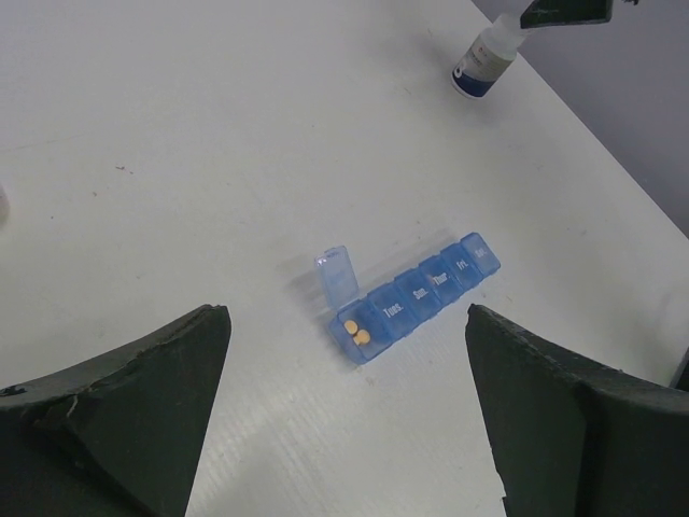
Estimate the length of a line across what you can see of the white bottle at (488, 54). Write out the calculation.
Real size: about 4.8 cm
Edge pixels: (474, 42), (505, 68)
Size in pixels = sqrt((505 - 474)^2 + (68 - 42)^2) = 40 px
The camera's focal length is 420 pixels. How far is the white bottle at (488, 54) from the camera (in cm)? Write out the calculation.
Distance = focal length * real size / size in pixels = 420 * 4.8 / 40 = 50.4 cm
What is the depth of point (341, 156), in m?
0.387
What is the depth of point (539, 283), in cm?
41.5
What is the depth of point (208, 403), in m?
0.129
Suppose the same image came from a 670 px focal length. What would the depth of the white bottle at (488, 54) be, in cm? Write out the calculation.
Distance = focal length * real size / size in pixels = 670 * 4.8 / 40 = 80.4 cm
